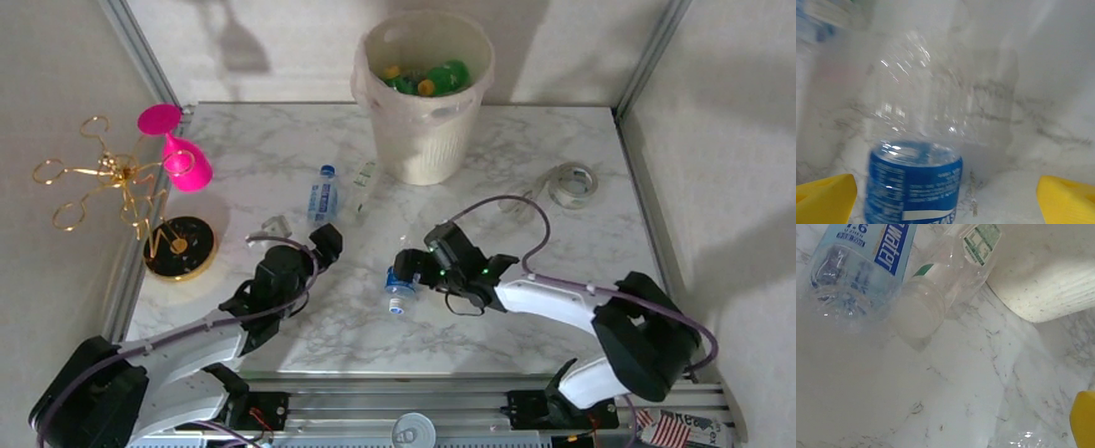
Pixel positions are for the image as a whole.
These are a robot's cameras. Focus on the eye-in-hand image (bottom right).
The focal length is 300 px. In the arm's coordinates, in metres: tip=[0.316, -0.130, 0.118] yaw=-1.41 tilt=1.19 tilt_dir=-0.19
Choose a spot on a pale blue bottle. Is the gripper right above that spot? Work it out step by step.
Pale blue bottle: pixel (863, 245)
Going straight down, the gripper lands at: (796, 438)
Offset right in the image ≈ -0.005 m (measured in the arm's xy plane; from this camera angle, the point appears right of the landing spot)
Offset up in the image ≈ 0.101 m
Image right, in the arm's axes = (cos(yaw), sin(yaw)) = (cos(-1.41), sin(-1.41)) = (0.160, -0.987)
Image up, in the arm's axes = (-sin(yaw), cos(yaw)) = (0.987, 0.160)
Move = offset right · image right + offset up · image up = -0.005 · (0.160, -0.987) + 0.101 · (0.987, 0.160) = (0.099, 0.021) m
Goal = tip + move = (0.316, -0.130) + (0.099, 0.021) = (0.415, -0.109) m
Distance to move = √(0.099² + 0.021²) = 0.101 m
Lined up (within 0.02 m)? 0.101 ≥ 0.02, so no
